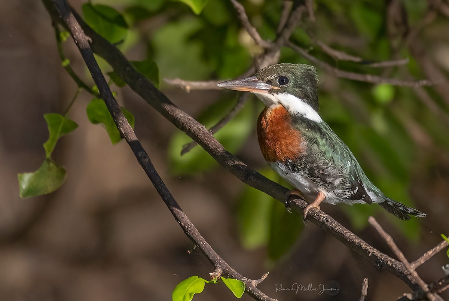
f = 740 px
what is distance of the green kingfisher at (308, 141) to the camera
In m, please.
I'd estimate 0.562 m.
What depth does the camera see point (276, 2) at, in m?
I'd say 0.734 m.
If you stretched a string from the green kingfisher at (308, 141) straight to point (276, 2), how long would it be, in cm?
The distance is about 22.2 cm.
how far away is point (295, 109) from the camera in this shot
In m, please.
It's roughly 0.588 m from the lens.
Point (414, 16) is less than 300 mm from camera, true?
no
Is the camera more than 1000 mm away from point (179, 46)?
no
